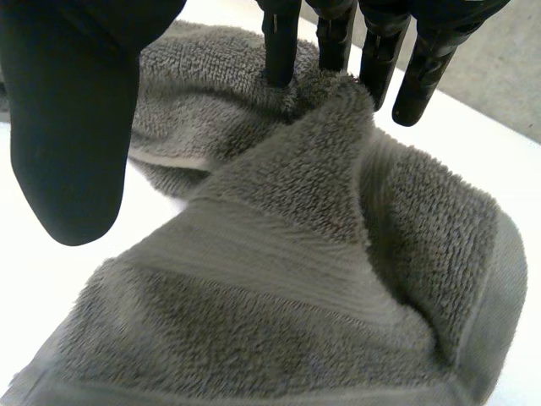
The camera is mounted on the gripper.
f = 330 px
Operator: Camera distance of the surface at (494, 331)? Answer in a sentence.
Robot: From the viewpoint of this photo, the surface at (494, 331) is 142 mm away.
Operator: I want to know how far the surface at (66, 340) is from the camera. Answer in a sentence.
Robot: Relative to the camera, the surface at (66, 340) sits at a depth of 133 mm.
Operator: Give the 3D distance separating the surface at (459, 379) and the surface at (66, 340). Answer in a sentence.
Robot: Measured point to point, the surface at (459, 379) and the surface at (66, 340) are 175 mm apart.
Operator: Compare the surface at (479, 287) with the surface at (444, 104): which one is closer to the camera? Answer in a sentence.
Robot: Between the surface at (479, 287) and the surface at (444, 104), the one that comes first in depth is the surface at (479, 287).
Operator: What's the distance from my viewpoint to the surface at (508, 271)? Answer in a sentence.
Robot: In camera coordinates, the surface at (508, 271) has a depth of 139 mm.
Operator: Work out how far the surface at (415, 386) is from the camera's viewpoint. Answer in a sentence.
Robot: In camera coordinates, the surface at (415, 386) has a depth of 156 mm.
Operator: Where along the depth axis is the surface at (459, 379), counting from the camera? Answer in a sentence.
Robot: The depth of the surface at (459, 379) is 155 mm.
